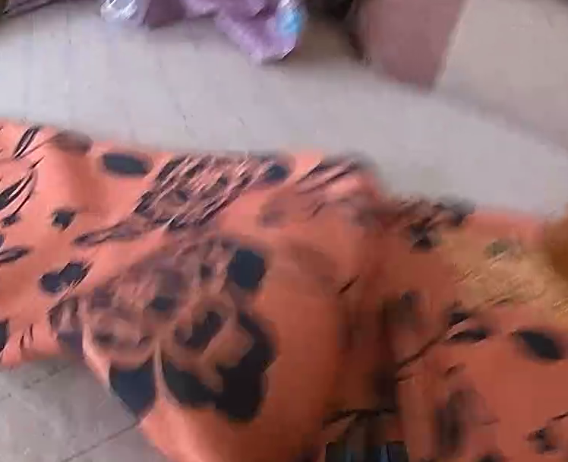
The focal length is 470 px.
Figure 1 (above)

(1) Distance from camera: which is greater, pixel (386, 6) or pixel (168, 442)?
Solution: Pixel (386, 6)
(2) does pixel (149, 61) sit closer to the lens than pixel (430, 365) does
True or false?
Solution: False
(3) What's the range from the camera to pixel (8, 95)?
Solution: Roughly 11.4 inches
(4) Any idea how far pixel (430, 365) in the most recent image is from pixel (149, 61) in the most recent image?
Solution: Roughly 11.5 inches
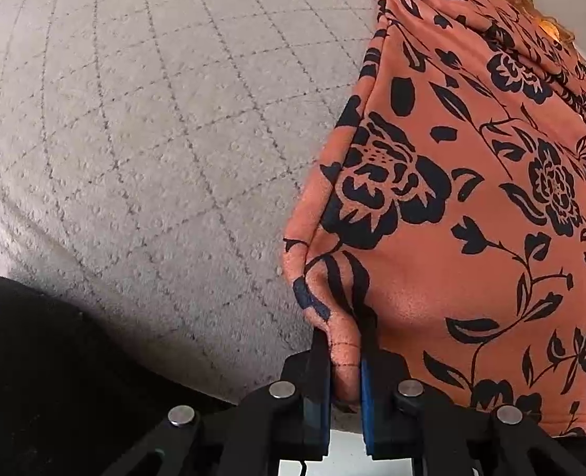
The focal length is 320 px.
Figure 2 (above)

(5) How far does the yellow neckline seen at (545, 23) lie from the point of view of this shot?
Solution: Roughly 11.3 inches
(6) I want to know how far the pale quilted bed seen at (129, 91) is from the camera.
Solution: Roughly 5.3 inches
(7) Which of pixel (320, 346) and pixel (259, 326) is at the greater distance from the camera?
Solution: Pixel (259, 326)
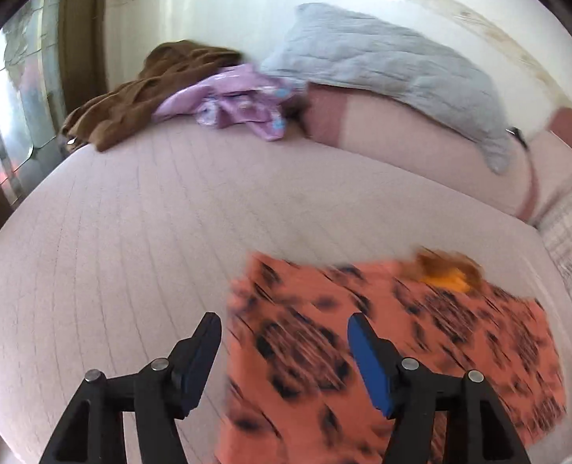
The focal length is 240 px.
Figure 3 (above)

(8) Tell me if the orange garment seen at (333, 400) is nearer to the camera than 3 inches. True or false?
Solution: False
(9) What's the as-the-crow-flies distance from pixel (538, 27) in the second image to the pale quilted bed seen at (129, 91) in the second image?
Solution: Roughly 17.8 inches
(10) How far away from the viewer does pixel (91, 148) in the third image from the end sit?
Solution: Roughly 9.8 inches
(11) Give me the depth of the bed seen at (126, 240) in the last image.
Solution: Roughly 9.7 inches
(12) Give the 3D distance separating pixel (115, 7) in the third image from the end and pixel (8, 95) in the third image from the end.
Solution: Roughly 4.6 inches
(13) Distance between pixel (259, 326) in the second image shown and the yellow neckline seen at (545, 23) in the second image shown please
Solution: Roughly 21.3 inches
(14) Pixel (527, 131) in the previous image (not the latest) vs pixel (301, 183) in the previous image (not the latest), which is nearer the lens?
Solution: Pixel (301, 183) in the previous image (not the latest)
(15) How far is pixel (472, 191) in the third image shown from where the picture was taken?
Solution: Roughly 19.6 inches
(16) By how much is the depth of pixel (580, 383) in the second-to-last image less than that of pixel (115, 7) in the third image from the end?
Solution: 8.7 inches
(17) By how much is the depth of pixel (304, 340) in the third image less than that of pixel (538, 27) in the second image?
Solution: 3.1 inches
